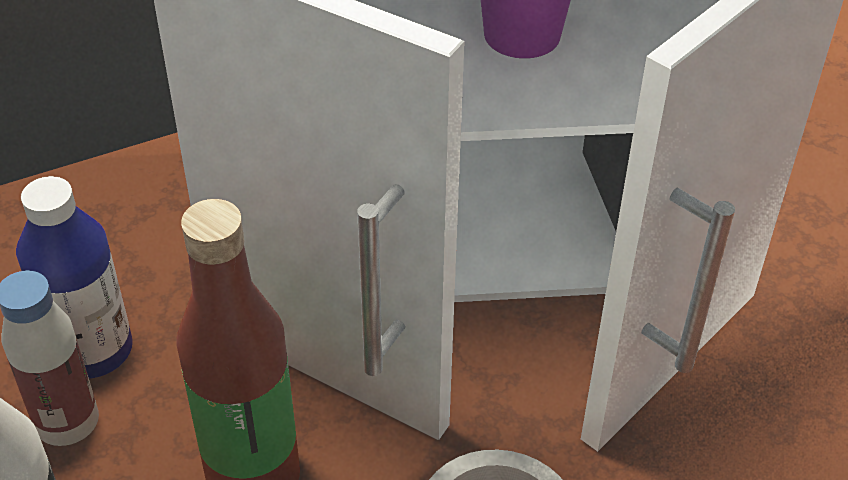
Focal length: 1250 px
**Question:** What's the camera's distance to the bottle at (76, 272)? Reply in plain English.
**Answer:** From the viewpoint of this photo, the bottle at (76, 272) is 77.9 centimetres away.

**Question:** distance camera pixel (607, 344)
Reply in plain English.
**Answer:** Pixel (607, 344) has a depth from the camera of 73.9 centimetres.

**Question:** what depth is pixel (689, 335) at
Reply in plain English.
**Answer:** The z-distance from the camera to pixel (689, 335) is 71.9 centimetres.

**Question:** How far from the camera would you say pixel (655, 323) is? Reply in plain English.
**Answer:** Measured from the camera, pixel (655, 323) is 76.4 centimetres away.

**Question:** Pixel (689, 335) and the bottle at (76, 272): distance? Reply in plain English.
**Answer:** The segment joining pixel (689, 335) and the bottle at (76, 272) has a length of 37.4 centimetres.

